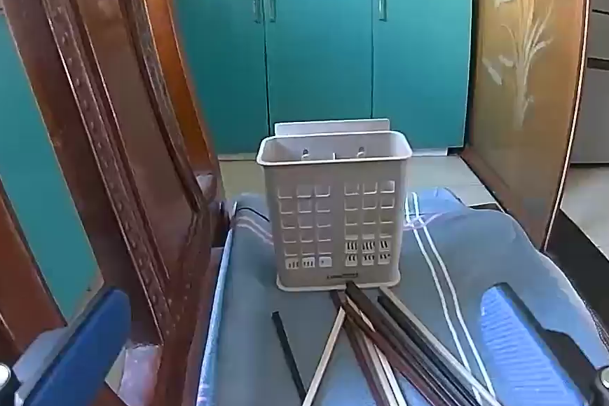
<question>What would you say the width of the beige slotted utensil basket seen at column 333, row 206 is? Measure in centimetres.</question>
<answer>roughly 13.4 centimetres</answer>
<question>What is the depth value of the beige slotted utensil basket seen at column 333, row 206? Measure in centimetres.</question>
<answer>roughly 41.3 centimetres</answer>
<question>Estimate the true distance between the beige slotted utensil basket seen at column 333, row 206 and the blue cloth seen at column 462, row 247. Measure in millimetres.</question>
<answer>roughly 187 millimetres</answer>
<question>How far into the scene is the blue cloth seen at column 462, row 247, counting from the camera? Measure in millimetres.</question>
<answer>roughly 486 millimetres</answer>
